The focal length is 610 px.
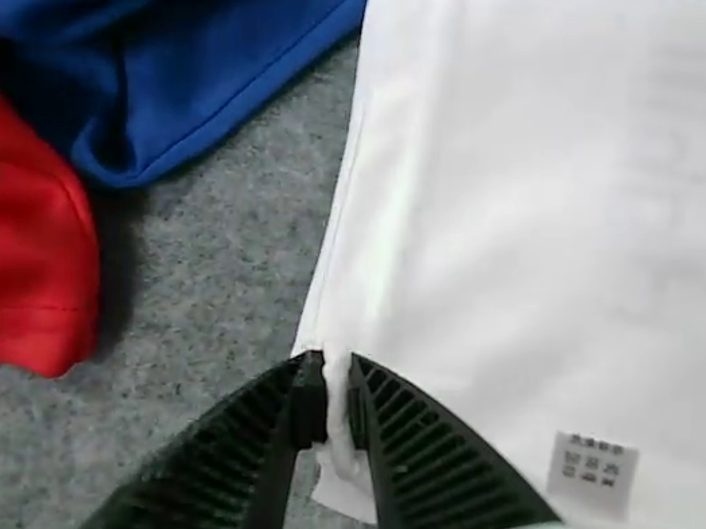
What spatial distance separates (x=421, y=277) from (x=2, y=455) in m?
0.128

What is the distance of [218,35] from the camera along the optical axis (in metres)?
0.168

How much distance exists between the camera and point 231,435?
0.334 ft

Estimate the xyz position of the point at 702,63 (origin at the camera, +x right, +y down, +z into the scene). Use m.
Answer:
(0.080, -0.046, 0.142)

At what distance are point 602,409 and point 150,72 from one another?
144 millimetres

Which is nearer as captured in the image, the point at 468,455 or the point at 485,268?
the point at 468,455

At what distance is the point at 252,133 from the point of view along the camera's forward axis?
0.170m

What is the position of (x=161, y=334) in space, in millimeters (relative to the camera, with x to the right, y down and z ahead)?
(-53, 19, 169)

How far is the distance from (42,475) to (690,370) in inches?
6.60

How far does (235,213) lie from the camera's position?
168 millimetres

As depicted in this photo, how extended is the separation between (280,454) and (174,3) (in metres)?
0.128

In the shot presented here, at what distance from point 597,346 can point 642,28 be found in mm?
75

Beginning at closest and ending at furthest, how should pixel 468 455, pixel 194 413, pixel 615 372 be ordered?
pixel 468 455 < pixel 615 372 < pixel 194 413

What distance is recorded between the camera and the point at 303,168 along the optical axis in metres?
0.166

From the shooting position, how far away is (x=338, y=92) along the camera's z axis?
0.546 feet

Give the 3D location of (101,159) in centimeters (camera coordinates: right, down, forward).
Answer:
(-6.6, -2.8, 16.2)

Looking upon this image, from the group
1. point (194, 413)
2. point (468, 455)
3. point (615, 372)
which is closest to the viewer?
point (468, 455)

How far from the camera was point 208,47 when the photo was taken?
0.168 m

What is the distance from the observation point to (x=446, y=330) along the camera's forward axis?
0.145 metres

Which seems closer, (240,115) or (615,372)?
(615,372)

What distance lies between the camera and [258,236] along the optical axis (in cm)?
16.7

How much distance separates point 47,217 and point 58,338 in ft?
0.102

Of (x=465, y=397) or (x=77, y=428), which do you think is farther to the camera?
(x=77, y=428)
